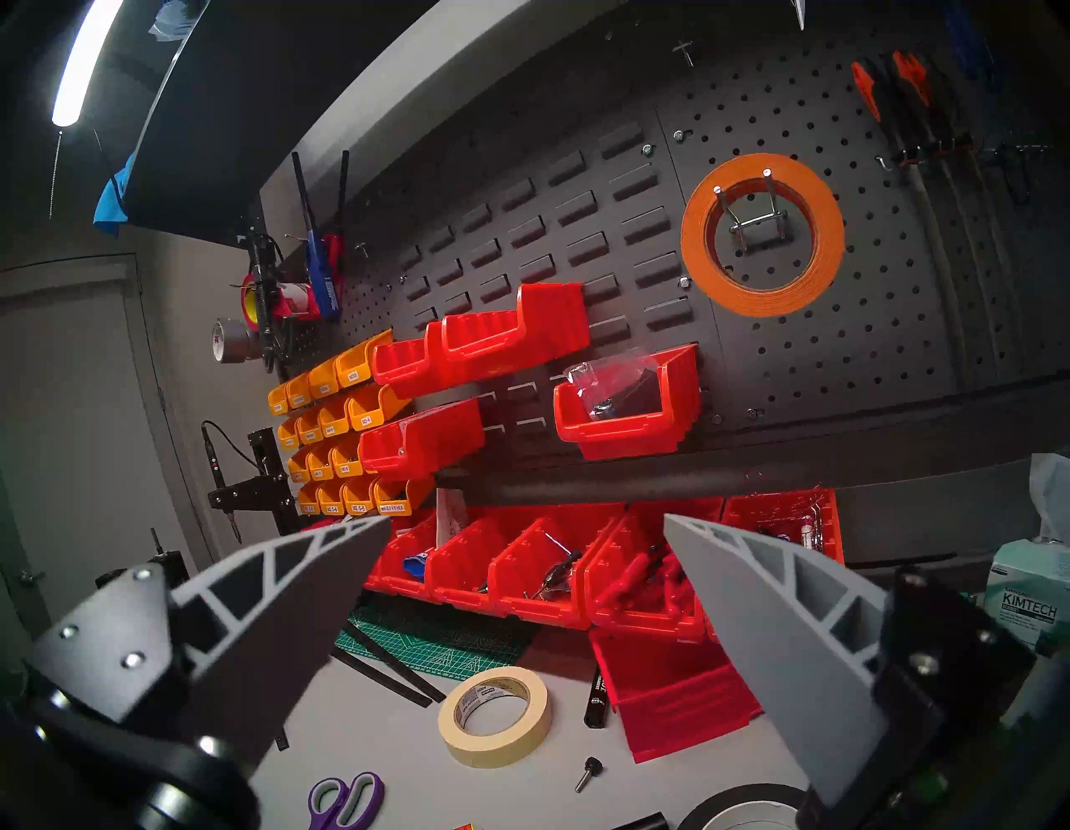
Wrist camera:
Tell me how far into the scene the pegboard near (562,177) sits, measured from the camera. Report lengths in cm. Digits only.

47.0

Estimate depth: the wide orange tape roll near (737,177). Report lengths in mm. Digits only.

264

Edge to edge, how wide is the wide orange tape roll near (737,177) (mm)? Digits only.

113

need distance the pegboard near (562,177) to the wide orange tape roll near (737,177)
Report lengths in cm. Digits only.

25.9

